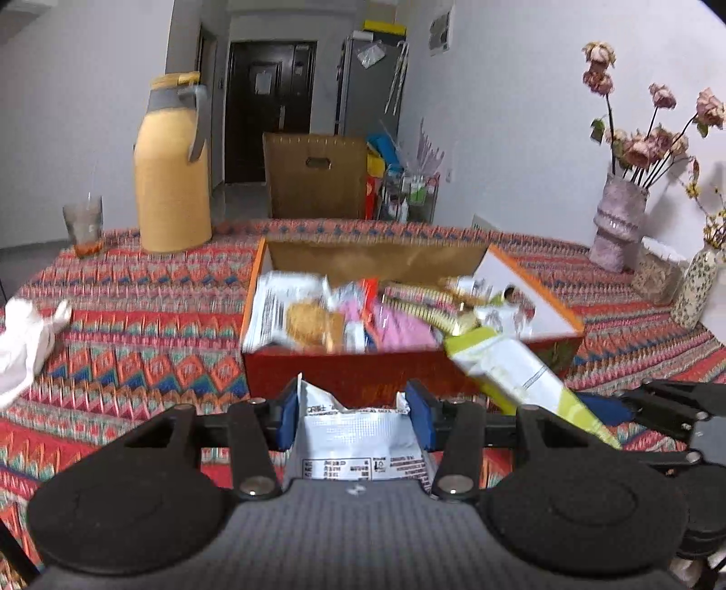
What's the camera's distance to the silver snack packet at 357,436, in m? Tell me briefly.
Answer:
From the viewpoint of this photo, the silver snack packet at 357,436 is 0.125 m away.
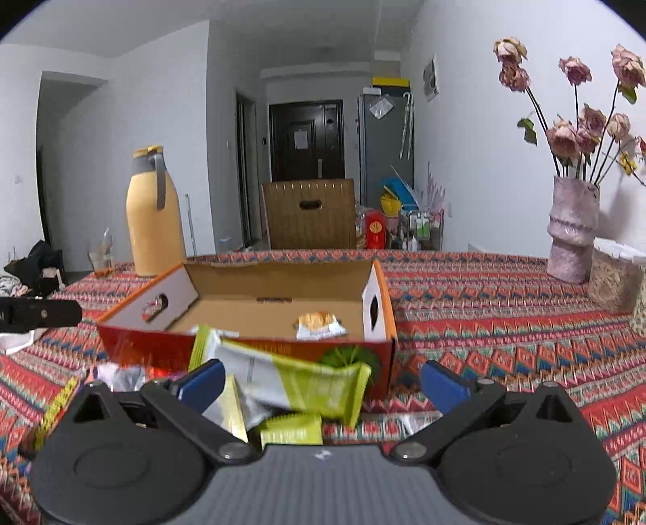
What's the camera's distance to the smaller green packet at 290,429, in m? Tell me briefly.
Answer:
From the viewpoint of this photo, the smaller green packet at 290,429 is 0.213 m away.
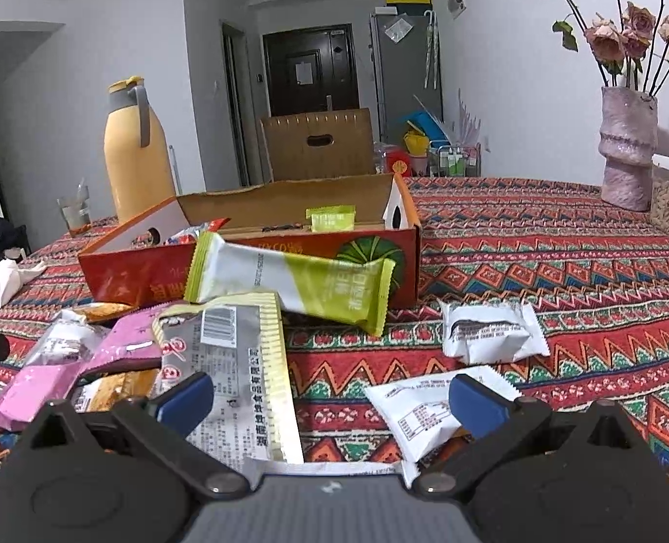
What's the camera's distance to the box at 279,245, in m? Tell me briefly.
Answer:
From the viewpoint of this photo, the box at 279,245 is 0.270 m away.
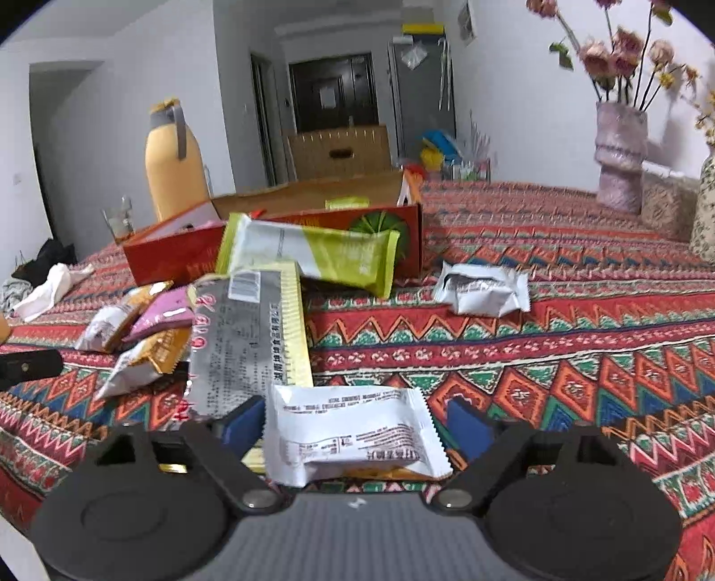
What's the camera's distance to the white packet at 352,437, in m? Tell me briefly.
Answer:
From the viewpoint of this photo, the white packet at 352,437 is 0.119 m away.
